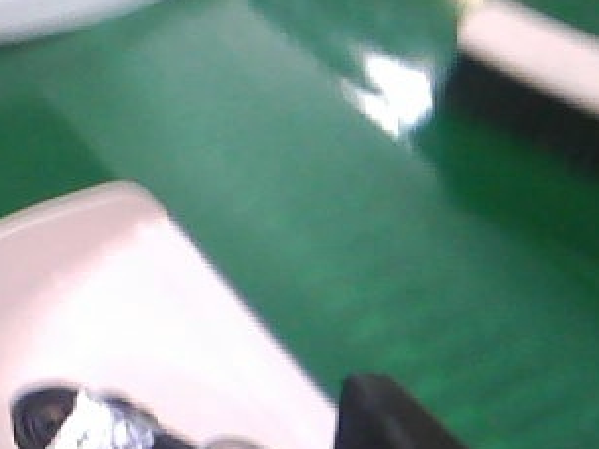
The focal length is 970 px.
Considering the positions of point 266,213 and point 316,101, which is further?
point 316,101

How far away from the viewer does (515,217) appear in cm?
52.1

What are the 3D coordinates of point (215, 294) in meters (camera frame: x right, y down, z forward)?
(-0.040, 0.033, 0.464)

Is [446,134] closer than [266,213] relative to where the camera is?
No

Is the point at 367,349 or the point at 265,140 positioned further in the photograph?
the point at 265,140

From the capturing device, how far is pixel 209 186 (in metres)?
0.522

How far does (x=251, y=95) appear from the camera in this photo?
1.912 ft

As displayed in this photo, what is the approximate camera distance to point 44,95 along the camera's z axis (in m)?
0.569

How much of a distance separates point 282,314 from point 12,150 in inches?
7.35

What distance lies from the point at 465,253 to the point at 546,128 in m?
0.110

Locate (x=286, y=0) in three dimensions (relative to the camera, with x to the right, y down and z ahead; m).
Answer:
(-0.009, -0.151, 0.659)

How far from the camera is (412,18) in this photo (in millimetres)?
653

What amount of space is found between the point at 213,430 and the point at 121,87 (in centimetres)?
24.9

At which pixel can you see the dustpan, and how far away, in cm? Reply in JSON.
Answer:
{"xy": [89, 302], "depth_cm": 45.4}

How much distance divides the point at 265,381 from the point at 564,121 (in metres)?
0.238

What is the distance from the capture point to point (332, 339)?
1.488 feet

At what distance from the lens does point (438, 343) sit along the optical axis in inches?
17.99

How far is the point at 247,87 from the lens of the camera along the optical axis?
58.7 centimetres
